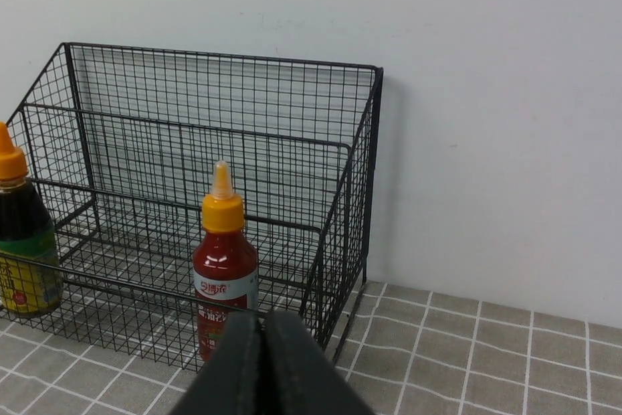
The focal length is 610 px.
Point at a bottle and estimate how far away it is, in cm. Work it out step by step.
Pixel: (20, 226)
Endpoints: (6, 126), (32, 317)
Apparent span = √((32 - 6)² + (317 - 126)²) = 193 px
Physical span ≈ 18.1 cm
Depth = focal length · physical span / apparent span = 610 · 18.1 / 193 = 57.2 cm
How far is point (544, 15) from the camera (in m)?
0.495
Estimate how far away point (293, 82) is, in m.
0.608
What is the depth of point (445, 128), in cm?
56.9
